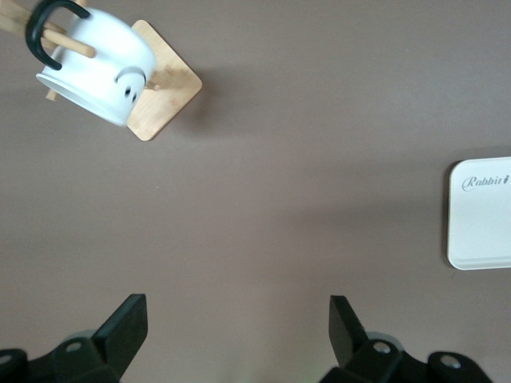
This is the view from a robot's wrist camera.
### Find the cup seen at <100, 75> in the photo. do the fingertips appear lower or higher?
Lower

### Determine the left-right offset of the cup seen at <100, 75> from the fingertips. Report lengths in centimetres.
Left: 14.3 centimetres

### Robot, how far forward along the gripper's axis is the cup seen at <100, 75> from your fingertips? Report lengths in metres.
About 0.147 metres

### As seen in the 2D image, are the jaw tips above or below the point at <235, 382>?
Above

